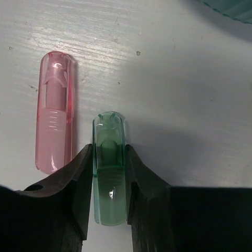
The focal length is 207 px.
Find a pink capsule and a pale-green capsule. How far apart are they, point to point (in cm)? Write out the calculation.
Pink capsule: at (55, 131), depth ≈ 13.9 cm
Pale-green capsule: at (111, 131), depth ≈ 13.6 cm
Offset across the image ≈ 3.8 cm
Depth offset = 13.9 − 13.6 = 0.3 cm
Straight-line distance = √(offset across the image² + depth offset²) = √(3.8² + 0.3²) = 3.8 cm
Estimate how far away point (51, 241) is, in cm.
6.3
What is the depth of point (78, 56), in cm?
13.7
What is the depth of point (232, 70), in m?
0.130
